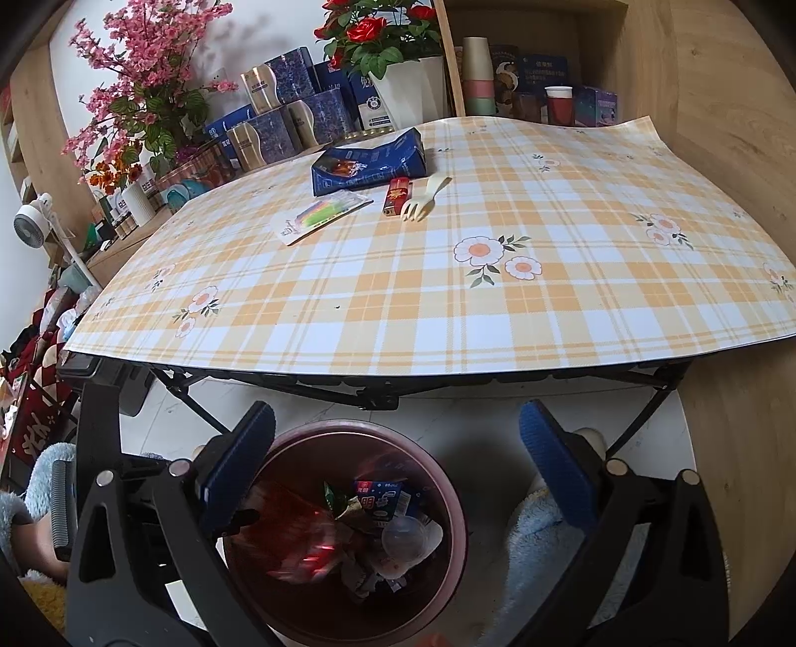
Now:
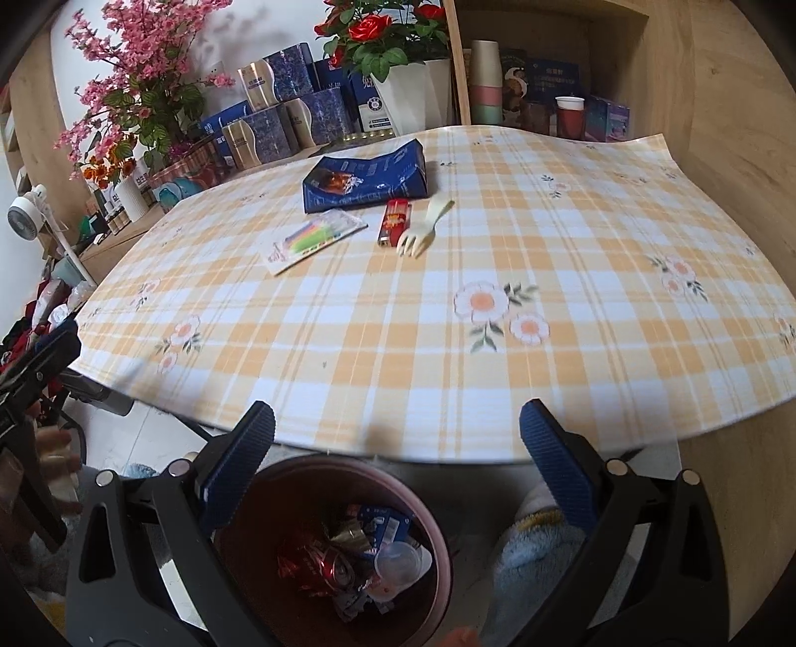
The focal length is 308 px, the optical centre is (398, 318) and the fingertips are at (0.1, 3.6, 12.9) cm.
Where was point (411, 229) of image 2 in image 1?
[413, 199]
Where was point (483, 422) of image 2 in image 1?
[486, 341]
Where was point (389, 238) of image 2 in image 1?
[393, 207]
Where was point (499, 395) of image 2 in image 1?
[499, 319]
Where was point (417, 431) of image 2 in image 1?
[425, 351]
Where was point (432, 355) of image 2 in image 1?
[436, 292]
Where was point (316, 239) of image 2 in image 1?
[326, 214]
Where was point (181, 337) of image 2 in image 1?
[199, 304]
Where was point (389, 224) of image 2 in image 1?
[392, 196]
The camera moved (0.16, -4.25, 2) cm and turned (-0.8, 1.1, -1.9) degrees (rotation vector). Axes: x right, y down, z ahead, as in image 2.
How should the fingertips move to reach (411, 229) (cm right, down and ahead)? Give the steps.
Same point in image 1: (413, 199)
Lens distortion: too large to triangulate
Depth by eye ≈ 27.3 cm
Right of the camera ≈ 1.2 cm
Down from the camera ≈ -8.2 cm
Offset = (right, down, depth) − fingertips = (1.2, -8.2, 27.3) − (0.1, 3.6, 12.9) = (1.1, -11.8, 14.4) cm
Would closing now pinch that exact spot? no
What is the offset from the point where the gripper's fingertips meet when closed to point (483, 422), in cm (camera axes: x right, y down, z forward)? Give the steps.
Same point in image 1: (486, 341)
Lens distortion: too large to triangulate
Depth by eye ≈ 15.1 cm
Right of the camera ≈ 4.5 cm
Down from the camera ≈ 5.5 cm
Offset = (right, down, depth) − fingertips = (4.5, 5.5, 15.1) − (0.1, 3.6, 12.9) = (4.4, 1.9, 2.2) cm
Would closing now pinch that exact spot? no
